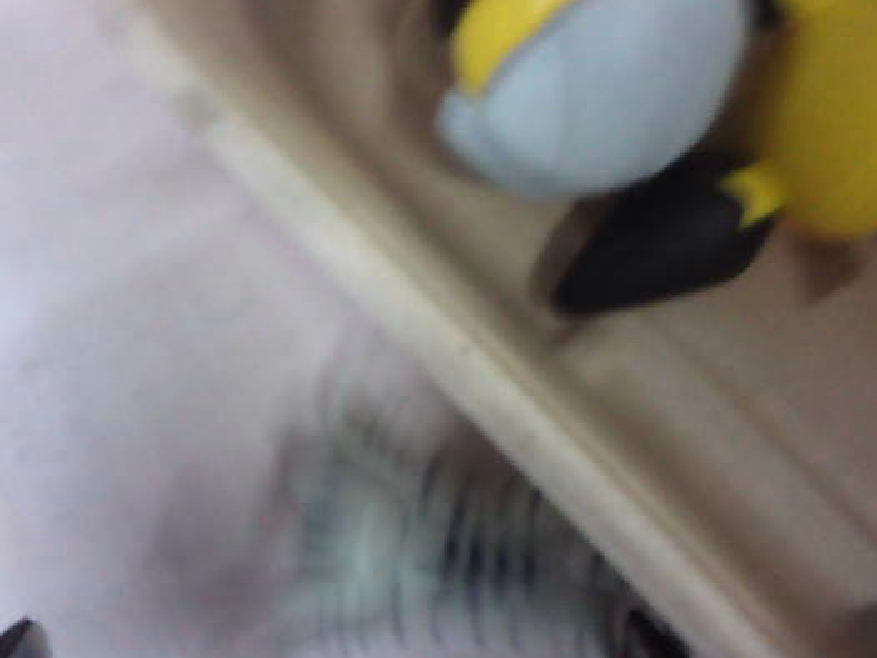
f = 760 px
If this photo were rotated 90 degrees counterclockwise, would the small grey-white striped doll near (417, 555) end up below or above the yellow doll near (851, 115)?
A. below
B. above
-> A
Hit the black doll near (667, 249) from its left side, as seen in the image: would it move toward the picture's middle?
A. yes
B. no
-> B
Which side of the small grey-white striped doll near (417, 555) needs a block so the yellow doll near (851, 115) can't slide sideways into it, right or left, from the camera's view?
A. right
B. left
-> A
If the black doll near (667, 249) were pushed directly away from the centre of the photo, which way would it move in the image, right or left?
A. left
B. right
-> B
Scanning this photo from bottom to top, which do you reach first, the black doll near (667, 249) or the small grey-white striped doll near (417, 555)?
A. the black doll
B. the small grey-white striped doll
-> B
